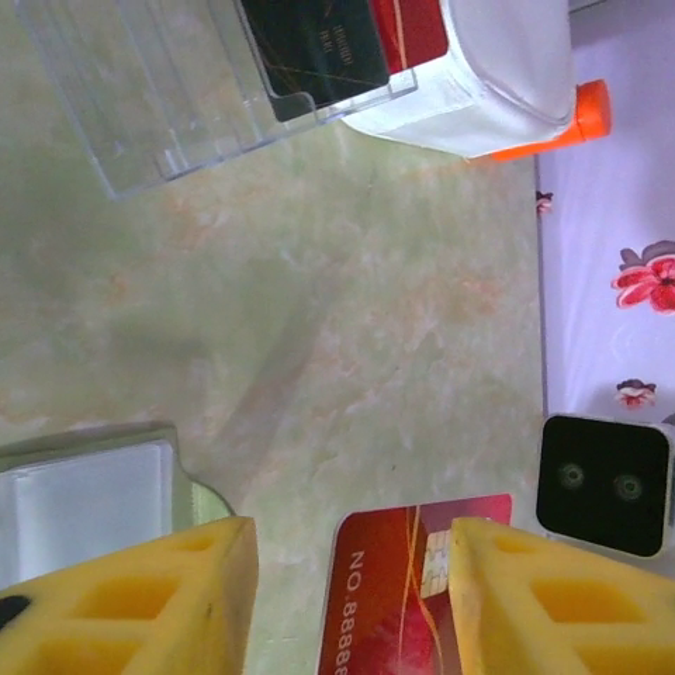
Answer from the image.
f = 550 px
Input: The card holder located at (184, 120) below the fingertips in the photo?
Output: No.
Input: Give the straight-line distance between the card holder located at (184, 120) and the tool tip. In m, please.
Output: About 0.227 metres.
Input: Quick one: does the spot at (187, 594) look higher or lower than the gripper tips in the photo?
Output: The spot at (187, 594) is lower in the photo.
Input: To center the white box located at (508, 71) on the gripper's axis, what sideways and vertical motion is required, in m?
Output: To center the white box located at (508, 71) on the tool axis, the gripper moves 0.099 metres to the right and 0.049 metres up.
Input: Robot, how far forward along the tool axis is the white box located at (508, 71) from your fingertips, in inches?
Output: I'd say 13.1 inches.
